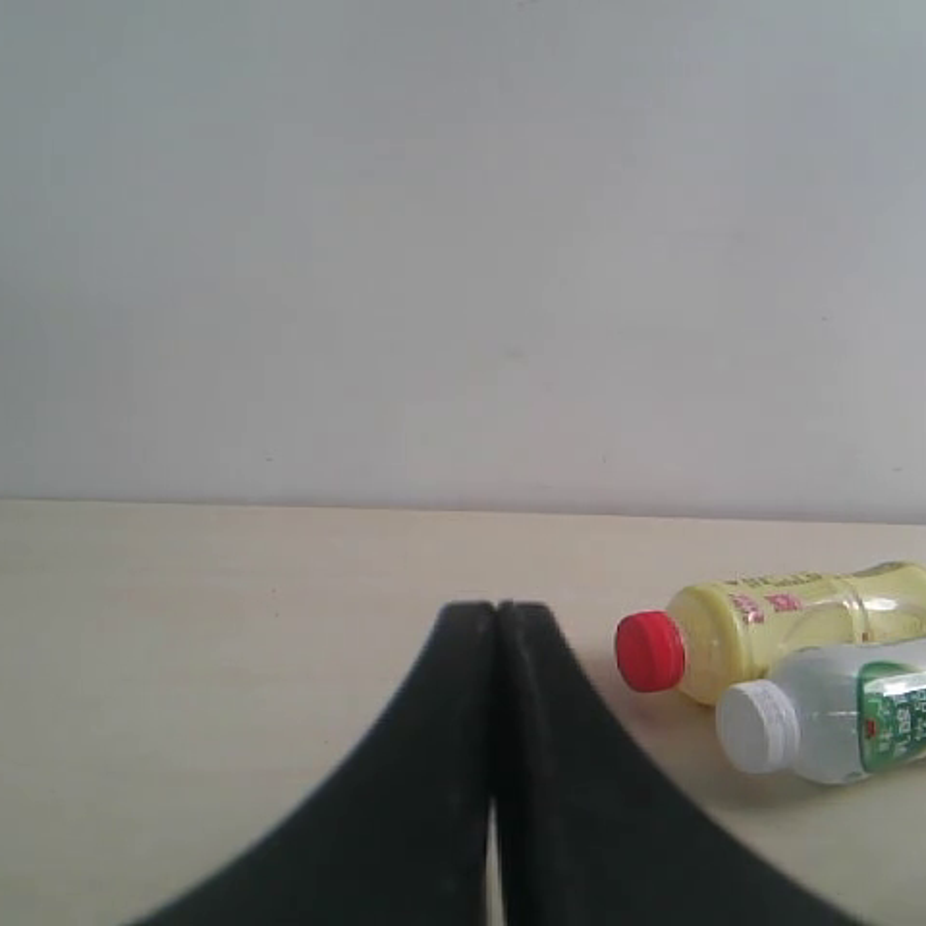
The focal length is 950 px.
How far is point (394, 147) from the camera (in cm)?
62.9
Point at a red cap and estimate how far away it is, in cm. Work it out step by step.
Location: (649, 651)
Edges: (650, 612), (650, 691)
Size in the image = 691 − 612 = 79 px
Physical size ≈ 4.0 cm
Depth = focal length × physical size ÷ size in the image = 950 × 4.0 ÷ 79 = 48.1 cm
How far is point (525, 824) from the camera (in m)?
0.076
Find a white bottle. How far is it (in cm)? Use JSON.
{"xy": [838, 714], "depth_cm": 43.6}
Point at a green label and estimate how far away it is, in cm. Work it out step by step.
Location: (911, 705)
Edges: (909, 666), (914, 757)
Size in the image = √((914 − 909)² + (757 − 666)²) = 91 px
Physical size ≈ 4.2 cm
Depth = focal length × physical size ÷ size in the image = 950 × 4.2 ÷ 91 = 43.8 cm
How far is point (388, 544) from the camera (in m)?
0.655
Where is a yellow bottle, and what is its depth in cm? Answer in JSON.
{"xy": [718, 637], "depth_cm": 48.9}
